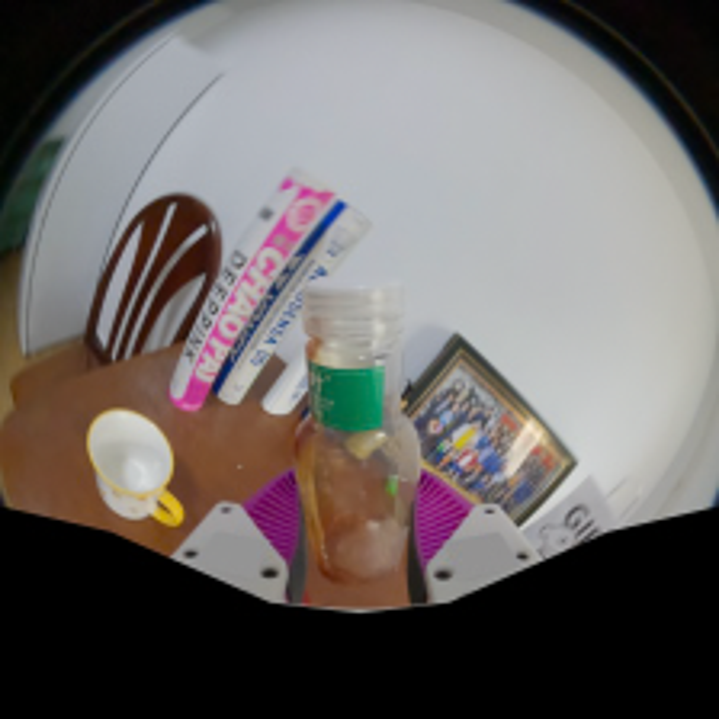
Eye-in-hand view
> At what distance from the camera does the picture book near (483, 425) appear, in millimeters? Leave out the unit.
646
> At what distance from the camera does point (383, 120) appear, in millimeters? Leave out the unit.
545
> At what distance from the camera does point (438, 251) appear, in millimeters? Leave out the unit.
621
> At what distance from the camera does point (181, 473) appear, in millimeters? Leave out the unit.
290
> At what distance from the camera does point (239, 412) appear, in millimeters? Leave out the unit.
469
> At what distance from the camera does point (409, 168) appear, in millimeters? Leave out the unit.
577
